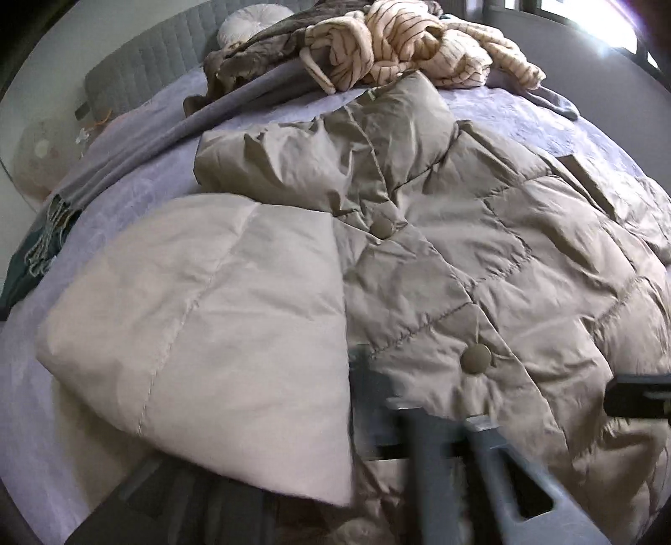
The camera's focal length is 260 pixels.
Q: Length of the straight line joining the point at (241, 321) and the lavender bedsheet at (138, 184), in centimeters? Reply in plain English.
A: Around 38.6 centimetres.
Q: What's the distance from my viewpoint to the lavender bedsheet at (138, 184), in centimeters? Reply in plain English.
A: Around 29.7 centimetres.
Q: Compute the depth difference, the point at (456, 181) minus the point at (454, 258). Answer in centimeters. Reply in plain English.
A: 2.7 centimetres more distance.
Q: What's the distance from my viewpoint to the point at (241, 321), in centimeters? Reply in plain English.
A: About 9.5 centimetres from the camera.
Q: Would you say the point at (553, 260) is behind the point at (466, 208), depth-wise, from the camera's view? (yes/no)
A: No
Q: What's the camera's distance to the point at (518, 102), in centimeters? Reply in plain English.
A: I'd say 31.8 centimetres.
